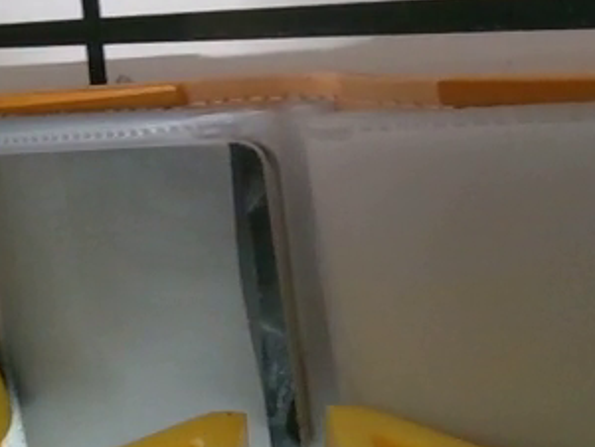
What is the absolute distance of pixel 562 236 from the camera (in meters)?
0.083

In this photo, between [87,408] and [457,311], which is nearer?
[457,311]

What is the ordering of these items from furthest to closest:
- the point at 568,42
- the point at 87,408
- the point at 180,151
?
the point at 87,408 > the point at 180,151 > the point at 568,42

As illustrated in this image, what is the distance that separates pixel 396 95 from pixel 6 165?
65 mm

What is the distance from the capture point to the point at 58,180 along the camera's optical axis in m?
0.116

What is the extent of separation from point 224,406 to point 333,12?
0.055m

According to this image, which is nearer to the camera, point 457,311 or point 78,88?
point 457,311

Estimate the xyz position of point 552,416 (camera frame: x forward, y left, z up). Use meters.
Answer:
(0.088, -0.028, -0.021)

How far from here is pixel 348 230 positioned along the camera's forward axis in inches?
3.67

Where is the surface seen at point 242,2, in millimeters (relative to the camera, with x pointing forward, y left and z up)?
(101, 7, 29)

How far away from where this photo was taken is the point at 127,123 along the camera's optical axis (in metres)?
0.106

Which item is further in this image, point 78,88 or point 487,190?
point 78,88

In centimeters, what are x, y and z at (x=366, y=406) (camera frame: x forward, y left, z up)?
(9.8, -0.8, -2.2)

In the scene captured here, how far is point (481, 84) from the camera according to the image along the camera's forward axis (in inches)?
3.41

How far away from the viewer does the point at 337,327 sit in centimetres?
9.7

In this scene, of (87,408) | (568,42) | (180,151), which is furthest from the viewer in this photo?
(87,408)

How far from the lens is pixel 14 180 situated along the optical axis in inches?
4.78

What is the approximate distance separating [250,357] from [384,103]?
38 mm

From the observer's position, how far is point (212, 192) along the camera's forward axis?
10.1 cm

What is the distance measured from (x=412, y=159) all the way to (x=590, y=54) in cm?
2.2

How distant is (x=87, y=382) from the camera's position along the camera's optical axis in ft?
0.403

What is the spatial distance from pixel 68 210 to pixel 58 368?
2.7 cm

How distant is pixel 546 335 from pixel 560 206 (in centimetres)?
1.4
